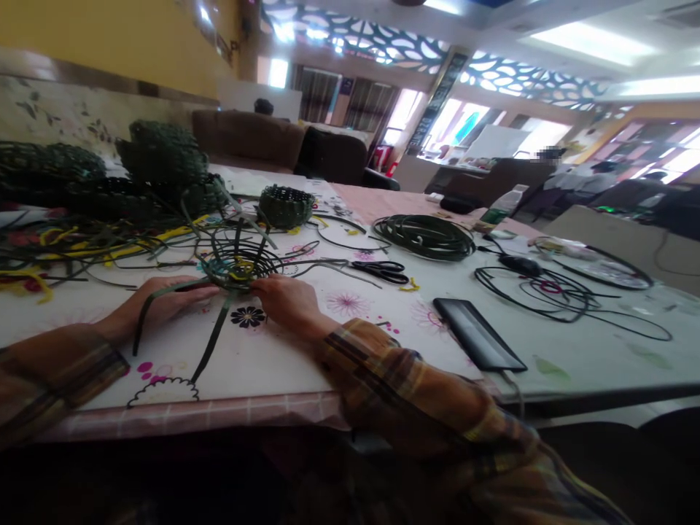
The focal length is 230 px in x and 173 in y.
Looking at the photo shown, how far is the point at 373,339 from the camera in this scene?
281 mm

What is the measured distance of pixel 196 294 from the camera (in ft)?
0.862

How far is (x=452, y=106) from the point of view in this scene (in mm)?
5778

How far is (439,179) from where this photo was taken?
4179mm

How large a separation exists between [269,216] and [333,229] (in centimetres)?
19.3

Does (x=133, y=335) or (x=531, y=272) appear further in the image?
(x=531, y=272)

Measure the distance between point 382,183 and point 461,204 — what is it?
788 mm

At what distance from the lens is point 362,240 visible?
25.67 inches

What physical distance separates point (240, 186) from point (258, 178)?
161 millimetres

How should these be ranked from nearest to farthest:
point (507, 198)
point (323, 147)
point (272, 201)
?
point (272, 201) < point (507, 198) < point (323, 147)

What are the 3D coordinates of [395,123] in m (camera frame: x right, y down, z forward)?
(0.950, -4.184, 5.610)

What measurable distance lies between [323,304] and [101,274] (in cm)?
37.6

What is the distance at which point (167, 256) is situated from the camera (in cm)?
37.5

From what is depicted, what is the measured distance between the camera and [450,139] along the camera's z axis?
632.3cm

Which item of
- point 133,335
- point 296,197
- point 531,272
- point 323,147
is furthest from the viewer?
point 323,147

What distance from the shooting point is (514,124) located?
596.1cm

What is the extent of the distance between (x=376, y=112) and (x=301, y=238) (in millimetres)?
6178

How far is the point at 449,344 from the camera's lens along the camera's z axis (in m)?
0.397

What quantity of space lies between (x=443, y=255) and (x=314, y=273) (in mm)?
381

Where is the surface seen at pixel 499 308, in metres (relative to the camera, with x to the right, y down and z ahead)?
(0.292, 0.126, 0.534)

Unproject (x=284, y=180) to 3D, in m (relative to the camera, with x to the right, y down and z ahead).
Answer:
(-0.298, -0.485, 0.984)

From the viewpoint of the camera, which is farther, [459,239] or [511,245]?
[511,245]

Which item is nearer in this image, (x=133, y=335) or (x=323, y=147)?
(x=133, y=335)
